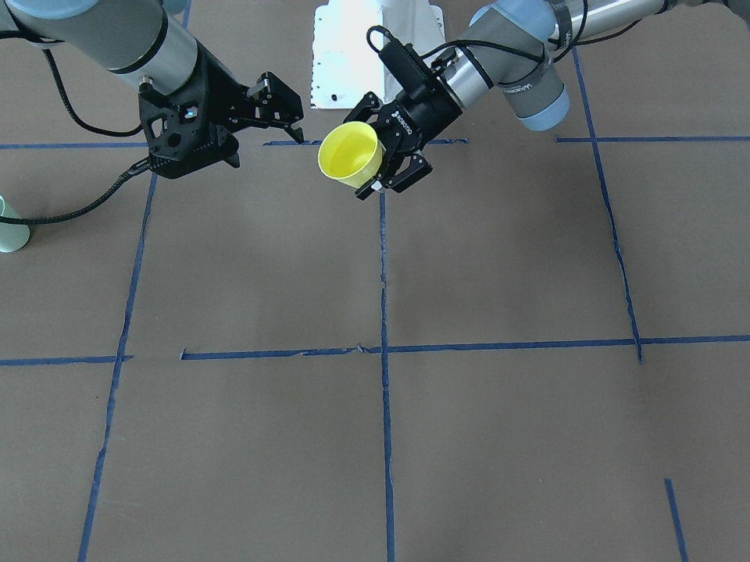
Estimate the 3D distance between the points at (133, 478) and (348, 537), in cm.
30.9
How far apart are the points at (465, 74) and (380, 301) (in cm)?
37.0
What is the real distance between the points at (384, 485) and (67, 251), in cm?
63.5
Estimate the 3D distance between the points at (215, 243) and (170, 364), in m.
0.208
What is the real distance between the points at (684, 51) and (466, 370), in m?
0.842
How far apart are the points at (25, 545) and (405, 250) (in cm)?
66.4
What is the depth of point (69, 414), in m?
0.777
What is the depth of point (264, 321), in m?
0.846
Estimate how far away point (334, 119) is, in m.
1.009
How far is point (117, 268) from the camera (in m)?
0.874
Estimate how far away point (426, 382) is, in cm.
81.6
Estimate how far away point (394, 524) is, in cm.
73.2
